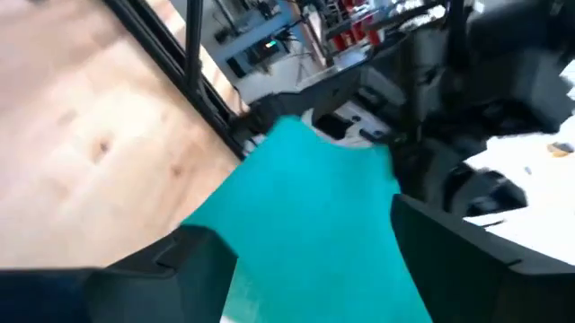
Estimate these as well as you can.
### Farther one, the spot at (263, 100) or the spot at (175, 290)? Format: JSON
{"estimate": "spot at (263, 100)"}

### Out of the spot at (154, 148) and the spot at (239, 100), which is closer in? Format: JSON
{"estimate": "spot at (154, 148)"}

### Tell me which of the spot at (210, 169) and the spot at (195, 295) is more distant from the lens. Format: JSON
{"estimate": "spot at (210, 169)"}

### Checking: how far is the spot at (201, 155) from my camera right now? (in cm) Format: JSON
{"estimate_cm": 53}

